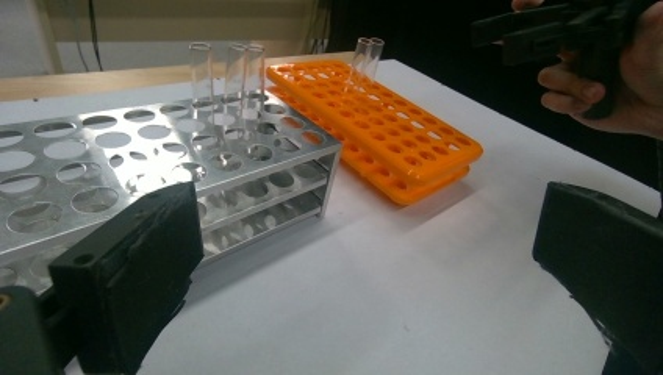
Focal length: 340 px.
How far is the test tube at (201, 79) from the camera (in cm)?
23.9
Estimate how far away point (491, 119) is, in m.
0.557
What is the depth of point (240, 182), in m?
0.200
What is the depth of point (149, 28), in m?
1.400
